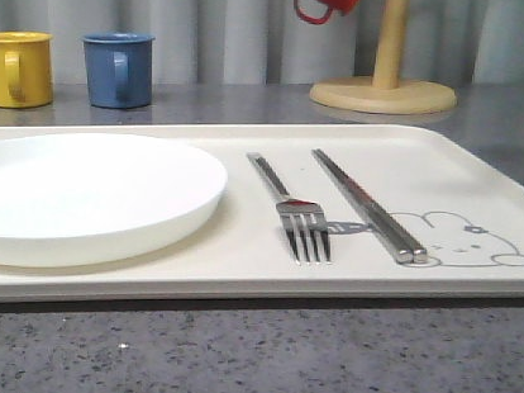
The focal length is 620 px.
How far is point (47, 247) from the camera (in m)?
0.280
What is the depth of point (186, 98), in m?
0.781
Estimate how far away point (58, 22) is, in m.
0.741
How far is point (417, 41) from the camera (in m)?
0.756
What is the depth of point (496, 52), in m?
0.756
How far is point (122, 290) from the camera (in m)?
0.261
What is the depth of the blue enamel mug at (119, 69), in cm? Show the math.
Edge pixels: (87, 69), (151, 69)
Real size ≈ 6.4 cm
Size in the image = 151 - 87 = 64 px
Distance from the camera = focal length * real size / size in the image = 620 * 6.4 / 64 = 62.0 cm
